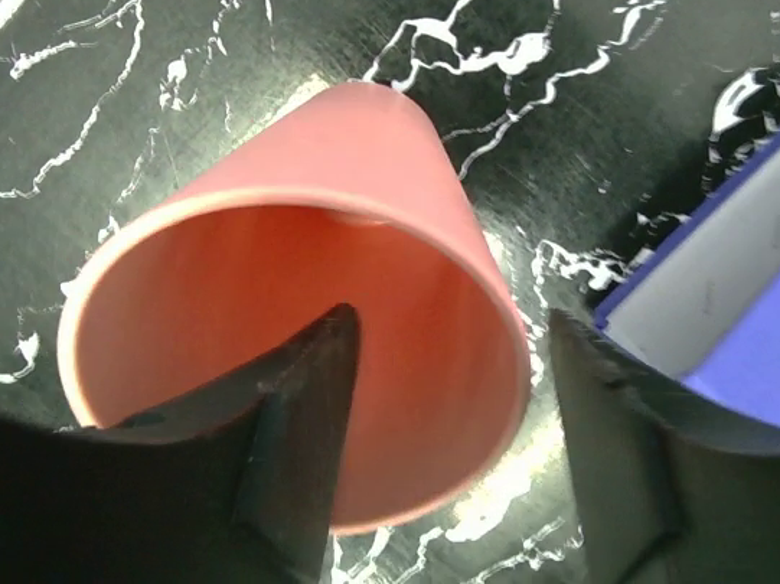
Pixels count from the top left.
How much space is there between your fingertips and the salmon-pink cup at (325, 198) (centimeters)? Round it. 7 centimeters
